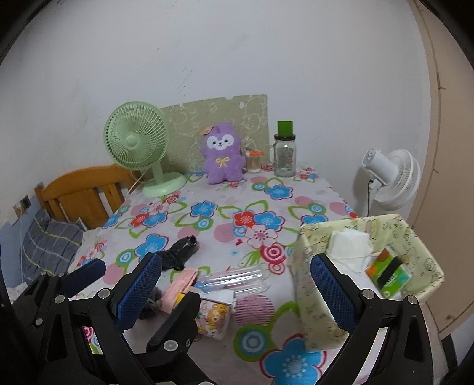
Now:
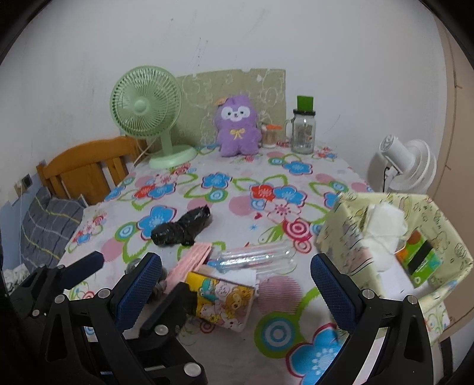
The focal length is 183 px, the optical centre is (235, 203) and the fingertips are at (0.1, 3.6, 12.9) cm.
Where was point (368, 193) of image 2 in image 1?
[333, 220]
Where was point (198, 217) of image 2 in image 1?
[186, 246]
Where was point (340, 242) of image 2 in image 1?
[301, 267]
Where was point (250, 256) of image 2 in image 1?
[230, 279]
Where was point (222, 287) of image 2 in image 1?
[205, 304]
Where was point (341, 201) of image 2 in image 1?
[303, 232]
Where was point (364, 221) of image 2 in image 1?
[328, 246]
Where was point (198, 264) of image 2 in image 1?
[186, 286]
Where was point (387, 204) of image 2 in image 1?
[350, 230]
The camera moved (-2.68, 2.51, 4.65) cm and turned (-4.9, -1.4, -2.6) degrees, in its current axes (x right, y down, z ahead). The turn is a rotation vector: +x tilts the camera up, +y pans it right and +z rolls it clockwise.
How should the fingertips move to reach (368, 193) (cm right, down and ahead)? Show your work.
Match in image 1: (333, 220)
Lens distortion: too large to triangulate
Estimated depth ≈ 18.6 cm
Right of the camera ≈ 16.8 cm
Down from the camera ≈ -1.2 cm
From the fingertips = (right, down, depth) - fingertips = (16.8, -1.2, 18.6) - (0.1, 3.6, 12.9) = (16.7, -4.8, 5.7) cm
Between the fingers? no
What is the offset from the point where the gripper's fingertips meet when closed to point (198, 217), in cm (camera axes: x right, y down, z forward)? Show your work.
Match in image 1: (186, 246)
Lens distortion: too large to triangulate
Estimated depth ≈ 28.6 cm
Right of the camera ≈ -5.9 cm
Down from the camera ≈ 2.4 cm
From the fingertips = (right, down, depth) - fingertips = (-5.9, 2.4, 28.6) - (0.1, 3.6, 12.9) = (-6.0, -1.2, 15.7) cm
Between the fingers? no
